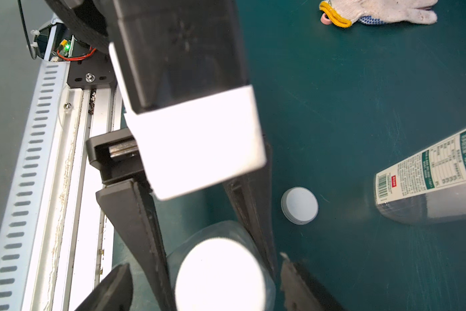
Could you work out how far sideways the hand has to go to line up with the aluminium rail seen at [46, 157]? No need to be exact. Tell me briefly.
It's 8 in left.
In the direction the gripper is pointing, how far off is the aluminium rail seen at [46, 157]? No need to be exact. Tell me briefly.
8 in or so.
